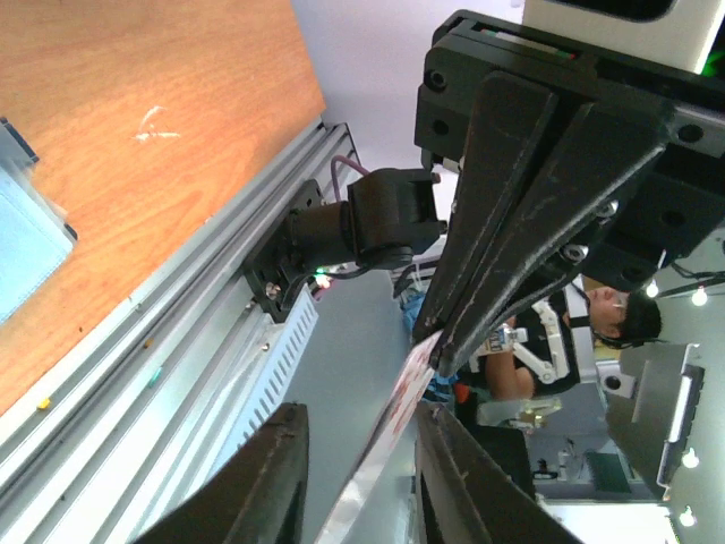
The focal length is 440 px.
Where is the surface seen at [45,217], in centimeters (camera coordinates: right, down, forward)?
(-14.6, -2.4, 20.5)

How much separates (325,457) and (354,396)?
0.11 meters

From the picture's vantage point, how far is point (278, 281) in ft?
1.33

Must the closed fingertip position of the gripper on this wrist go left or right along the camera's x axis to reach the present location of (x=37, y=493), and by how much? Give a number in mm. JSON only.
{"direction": "left", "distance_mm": 146}

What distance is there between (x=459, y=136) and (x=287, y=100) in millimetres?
419

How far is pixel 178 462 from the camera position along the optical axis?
0.906ft

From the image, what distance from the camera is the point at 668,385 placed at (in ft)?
1.88

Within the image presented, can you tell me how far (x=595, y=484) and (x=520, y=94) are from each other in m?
3.77

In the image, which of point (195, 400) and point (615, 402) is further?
point (615, 402)

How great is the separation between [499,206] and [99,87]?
265mm

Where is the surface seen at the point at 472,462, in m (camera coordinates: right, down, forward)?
(0.017, 0.029, 0.067)

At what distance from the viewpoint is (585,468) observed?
125.07 inches

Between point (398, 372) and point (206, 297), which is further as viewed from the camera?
point (398, 372)

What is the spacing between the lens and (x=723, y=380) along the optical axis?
2733 millimetres

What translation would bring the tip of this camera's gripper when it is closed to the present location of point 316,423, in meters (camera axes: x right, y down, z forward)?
(-0.043, 0.122, 0.352)

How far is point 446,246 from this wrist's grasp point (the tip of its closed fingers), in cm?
4.8

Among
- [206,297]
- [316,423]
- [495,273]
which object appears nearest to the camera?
[495,273]

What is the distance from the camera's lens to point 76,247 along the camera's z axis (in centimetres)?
23.6

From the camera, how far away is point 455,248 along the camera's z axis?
0.11 meters

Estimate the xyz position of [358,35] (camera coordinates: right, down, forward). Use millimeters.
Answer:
(-1, -328, 622)

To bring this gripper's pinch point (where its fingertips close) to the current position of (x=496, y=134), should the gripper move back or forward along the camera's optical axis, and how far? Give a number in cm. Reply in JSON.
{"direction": "forward", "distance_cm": 1.9}

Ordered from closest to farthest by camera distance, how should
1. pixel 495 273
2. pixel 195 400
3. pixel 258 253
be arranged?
pixel 495 273, pixel 195 400, pixel 258 253

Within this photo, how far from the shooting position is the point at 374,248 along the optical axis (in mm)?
392

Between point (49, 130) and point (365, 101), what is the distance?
512mm

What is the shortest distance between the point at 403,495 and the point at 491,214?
657 millimetres

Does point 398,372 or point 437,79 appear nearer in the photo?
point 437,79

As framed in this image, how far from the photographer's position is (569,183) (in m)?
0.11
